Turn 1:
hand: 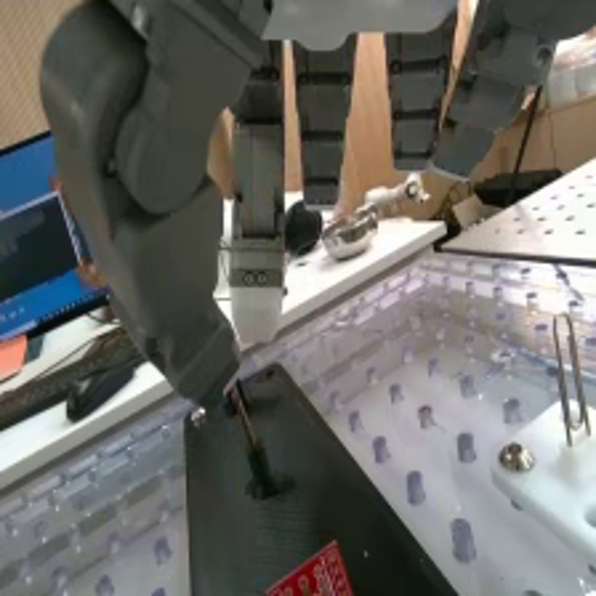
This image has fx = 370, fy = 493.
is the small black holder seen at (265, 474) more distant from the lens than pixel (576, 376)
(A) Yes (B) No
A
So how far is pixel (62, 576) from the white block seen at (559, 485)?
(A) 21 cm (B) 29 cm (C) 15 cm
A
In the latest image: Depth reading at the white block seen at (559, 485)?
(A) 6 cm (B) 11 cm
B
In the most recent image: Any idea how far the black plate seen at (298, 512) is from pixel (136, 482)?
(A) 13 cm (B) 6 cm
A
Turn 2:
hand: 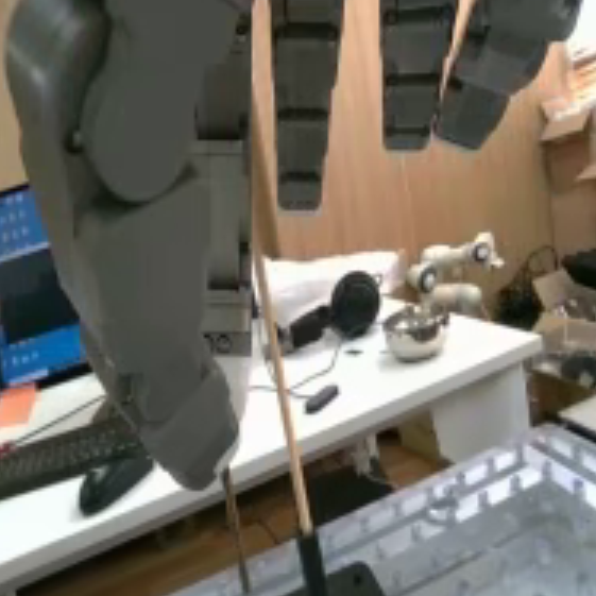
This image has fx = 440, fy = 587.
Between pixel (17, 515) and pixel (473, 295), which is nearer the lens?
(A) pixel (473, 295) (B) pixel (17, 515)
B
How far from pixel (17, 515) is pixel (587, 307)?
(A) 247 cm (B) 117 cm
A
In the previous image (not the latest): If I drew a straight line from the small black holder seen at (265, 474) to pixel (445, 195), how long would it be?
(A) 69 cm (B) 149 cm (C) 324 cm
C
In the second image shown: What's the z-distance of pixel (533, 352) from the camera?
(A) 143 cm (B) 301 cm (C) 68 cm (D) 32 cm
C
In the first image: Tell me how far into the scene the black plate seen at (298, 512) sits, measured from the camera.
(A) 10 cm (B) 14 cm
B
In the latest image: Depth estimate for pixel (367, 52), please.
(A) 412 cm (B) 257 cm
B
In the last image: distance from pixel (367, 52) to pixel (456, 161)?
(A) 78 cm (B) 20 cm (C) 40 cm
A
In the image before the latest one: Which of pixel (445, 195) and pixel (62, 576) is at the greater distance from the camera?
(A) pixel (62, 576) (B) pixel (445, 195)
B
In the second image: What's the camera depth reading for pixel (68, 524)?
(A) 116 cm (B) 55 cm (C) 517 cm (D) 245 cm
B
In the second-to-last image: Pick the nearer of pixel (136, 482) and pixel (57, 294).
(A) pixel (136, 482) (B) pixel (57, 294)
A
